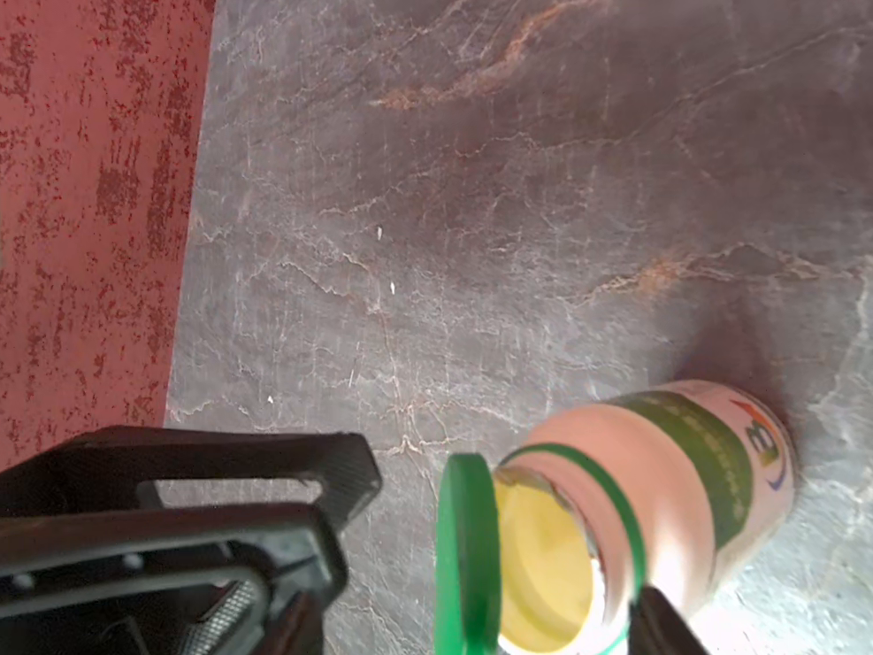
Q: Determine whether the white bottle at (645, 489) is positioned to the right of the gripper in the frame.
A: Yes.
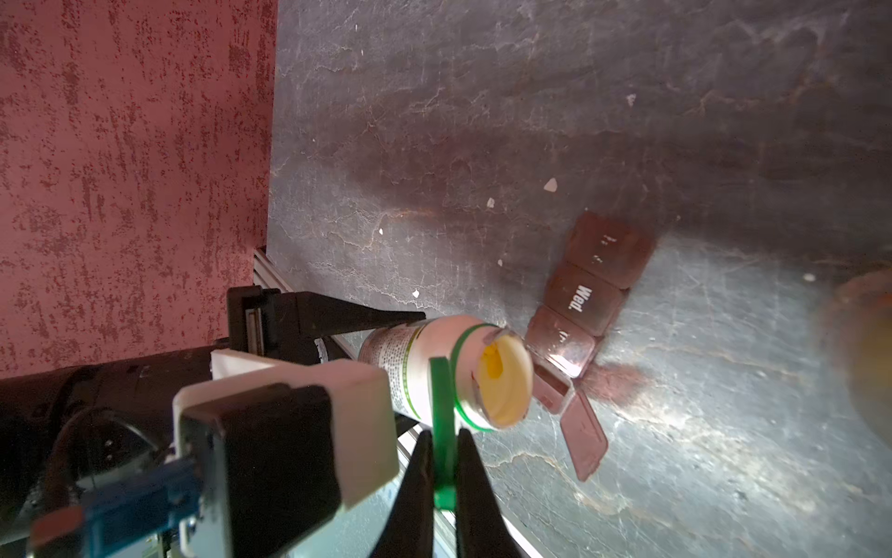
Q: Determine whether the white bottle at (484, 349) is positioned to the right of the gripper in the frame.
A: Yes.
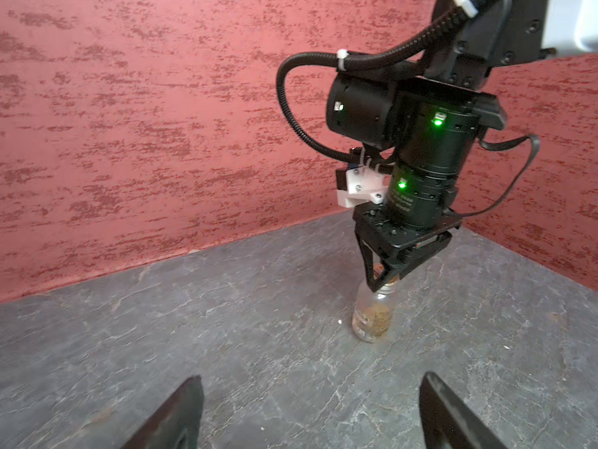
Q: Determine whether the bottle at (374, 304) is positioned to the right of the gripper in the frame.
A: Yes.
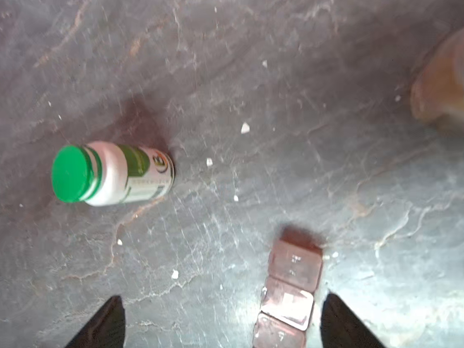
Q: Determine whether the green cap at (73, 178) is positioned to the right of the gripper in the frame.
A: No.
